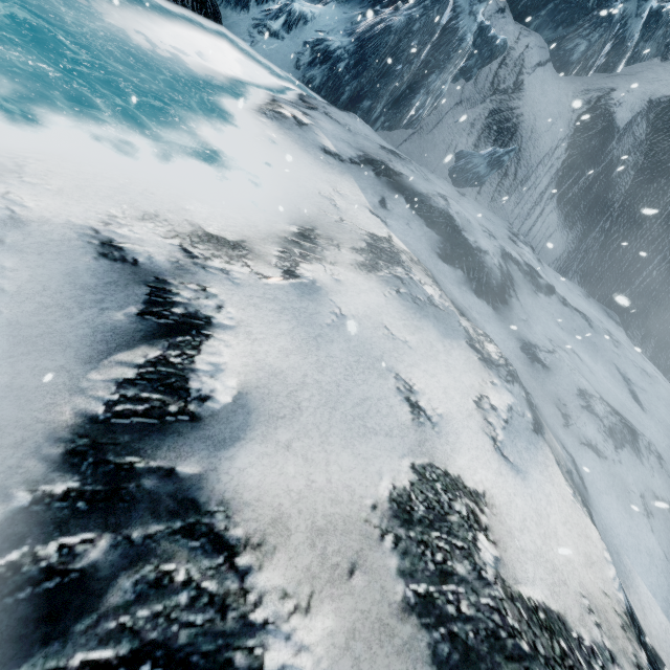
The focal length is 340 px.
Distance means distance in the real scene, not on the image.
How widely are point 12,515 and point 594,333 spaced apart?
41.4 feet

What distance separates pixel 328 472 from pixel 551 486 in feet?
7.87

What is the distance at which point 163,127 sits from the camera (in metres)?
4.61

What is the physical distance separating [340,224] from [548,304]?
23.7 feet

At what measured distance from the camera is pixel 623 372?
9.20 metres

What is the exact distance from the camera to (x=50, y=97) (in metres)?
3.74

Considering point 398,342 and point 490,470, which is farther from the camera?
point 398,342

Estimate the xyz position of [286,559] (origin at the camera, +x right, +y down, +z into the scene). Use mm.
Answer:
(-240, 1107, 1651)

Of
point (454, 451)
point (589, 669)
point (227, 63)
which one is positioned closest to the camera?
point (589, 669)

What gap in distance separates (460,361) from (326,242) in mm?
2229

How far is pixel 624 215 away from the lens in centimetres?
1385

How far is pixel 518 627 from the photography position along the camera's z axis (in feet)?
5.83

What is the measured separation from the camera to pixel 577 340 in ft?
29.6

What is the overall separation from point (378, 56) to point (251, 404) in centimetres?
1321

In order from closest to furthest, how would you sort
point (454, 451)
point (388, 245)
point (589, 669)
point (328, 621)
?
point (328, 621) → point (589, 669) → point (454, 451) → point (388, 245)

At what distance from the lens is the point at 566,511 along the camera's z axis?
302 centimetres

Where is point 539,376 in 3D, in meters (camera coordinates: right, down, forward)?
(3.50, 0.71, 5.73)

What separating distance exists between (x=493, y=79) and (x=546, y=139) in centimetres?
338

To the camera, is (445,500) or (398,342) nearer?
(445,500)

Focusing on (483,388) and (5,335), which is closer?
(5,335)

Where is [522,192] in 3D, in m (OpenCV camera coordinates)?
(7.22, -5.49, 12.88)

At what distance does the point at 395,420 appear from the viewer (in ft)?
8.82

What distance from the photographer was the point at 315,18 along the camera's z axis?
10969mm
